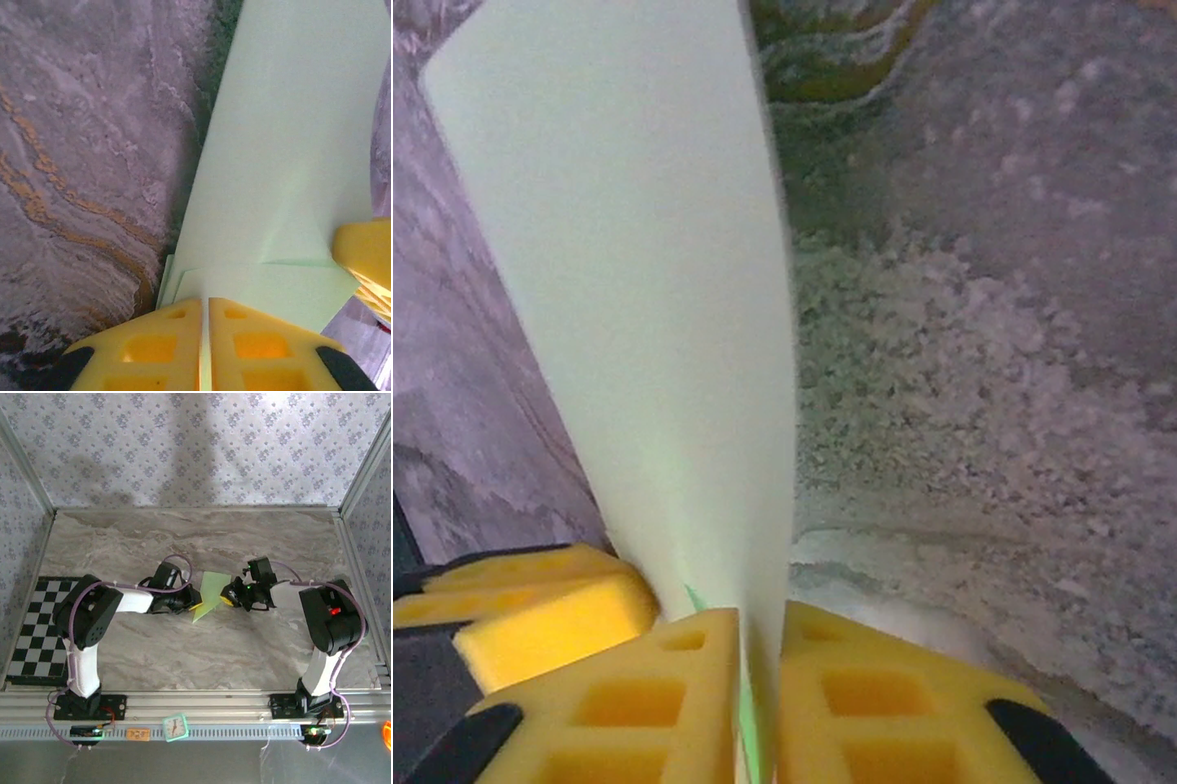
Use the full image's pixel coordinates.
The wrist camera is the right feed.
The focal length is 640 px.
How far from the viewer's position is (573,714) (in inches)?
2.48

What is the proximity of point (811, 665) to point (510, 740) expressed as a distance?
32mm

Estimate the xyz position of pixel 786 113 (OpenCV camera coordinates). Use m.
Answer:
(0.000, -0.034, 0.078)

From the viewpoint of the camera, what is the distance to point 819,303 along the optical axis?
86 millimetres

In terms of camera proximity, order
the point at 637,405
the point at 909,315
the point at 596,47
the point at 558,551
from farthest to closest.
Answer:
the point at 558,551 > the point at 637,405 > the point at 596,47 > the point at 909,315

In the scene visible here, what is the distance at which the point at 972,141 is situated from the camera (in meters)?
0.064

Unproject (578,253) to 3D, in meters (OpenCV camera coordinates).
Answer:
(-0.042, -0.028, 0.126)

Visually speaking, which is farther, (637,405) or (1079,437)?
(637,405)

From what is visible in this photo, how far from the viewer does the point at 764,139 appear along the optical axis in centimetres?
8.2

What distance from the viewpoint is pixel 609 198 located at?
0.363 ft

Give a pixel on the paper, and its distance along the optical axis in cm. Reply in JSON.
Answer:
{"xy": [640, 245], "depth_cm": 10.8}

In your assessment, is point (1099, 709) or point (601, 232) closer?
point (1099, 709)

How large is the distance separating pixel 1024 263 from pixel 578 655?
0.399ft

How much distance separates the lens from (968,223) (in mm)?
67

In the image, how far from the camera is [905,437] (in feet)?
0.275

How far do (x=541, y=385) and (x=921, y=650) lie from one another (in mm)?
127

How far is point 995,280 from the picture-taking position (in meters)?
0.067

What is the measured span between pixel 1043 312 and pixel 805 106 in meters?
0.037
